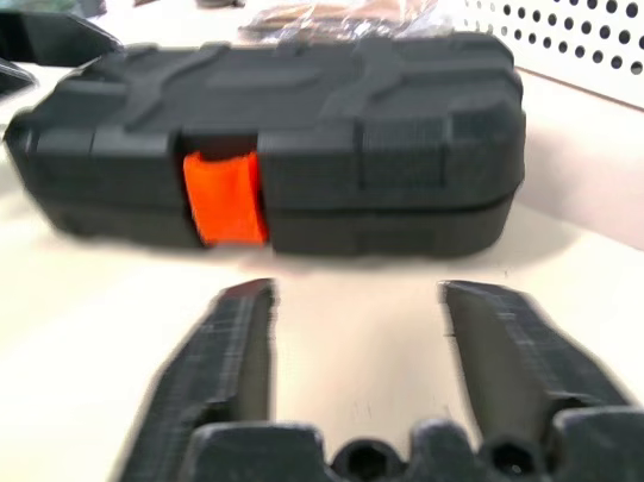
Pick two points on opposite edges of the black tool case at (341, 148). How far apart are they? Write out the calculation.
Real size ≈ 20.9 cm
Endpoints: (14, 162), (523, 141)
Apparent size = √((523 − 14)² + (162 − 141)²) = 509 px
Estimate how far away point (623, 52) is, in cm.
27.7
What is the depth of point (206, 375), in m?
0.067
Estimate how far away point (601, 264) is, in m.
0.186
